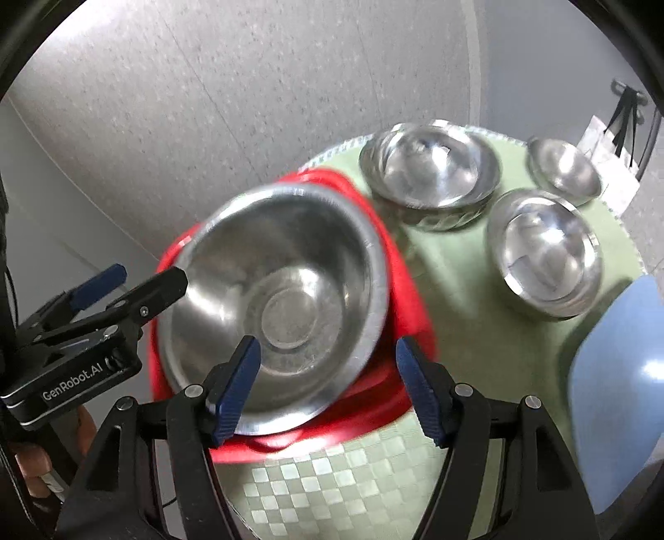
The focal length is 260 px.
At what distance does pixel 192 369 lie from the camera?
18.4cm

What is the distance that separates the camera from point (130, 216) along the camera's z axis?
35.83 inches

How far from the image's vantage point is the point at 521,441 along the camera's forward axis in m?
0.048

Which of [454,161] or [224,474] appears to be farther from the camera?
[454,161]

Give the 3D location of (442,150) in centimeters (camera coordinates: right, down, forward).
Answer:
(12.6, -13.9, 24.1)

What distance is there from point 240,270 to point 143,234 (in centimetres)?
113.7

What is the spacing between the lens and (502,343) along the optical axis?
0.174 m

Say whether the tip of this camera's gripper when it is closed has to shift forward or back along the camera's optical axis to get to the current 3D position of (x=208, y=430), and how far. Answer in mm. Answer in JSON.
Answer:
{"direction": "back", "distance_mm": 69}

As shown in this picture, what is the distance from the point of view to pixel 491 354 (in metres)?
0.173

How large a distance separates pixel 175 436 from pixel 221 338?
0.601 feet

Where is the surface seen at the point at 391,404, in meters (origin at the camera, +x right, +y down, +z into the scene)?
(0.034, 0.069, 0.125)

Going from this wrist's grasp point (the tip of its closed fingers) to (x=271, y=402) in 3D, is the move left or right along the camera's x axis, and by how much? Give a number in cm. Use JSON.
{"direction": "left", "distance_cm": 4.2}

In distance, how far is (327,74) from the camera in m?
0.750

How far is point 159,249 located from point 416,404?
1390 millimetres

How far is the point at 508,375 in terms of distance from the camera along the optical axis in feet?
0.524

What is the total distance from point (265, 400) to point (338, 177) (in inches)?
7.63

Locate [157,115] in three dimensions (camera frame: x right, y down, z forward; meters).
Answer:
(-0.619, -0.584, 0.644)

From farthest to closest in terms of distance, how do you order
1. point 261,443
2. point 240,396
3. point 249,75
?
point 249,75
point 261,443
point 240,396

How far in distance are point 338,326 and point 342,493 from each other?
0.479 ft

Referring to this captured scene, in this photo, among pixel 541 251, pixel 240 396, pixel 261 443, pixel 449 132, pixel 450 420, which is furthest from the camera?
pixel 449 132

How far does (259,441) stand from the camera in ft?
0.442

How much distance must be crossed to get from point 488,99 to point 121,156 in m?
1.684

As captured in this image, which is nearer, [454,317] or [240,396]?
[240,396]

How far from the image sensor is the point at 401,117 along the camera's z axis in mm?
982

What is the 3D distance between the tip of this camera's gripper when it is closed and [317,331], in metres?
0.092

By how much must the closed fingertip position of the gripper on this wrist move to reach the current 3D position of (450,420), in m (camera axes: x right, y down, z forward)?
(0.036, 0.007, -0.067)
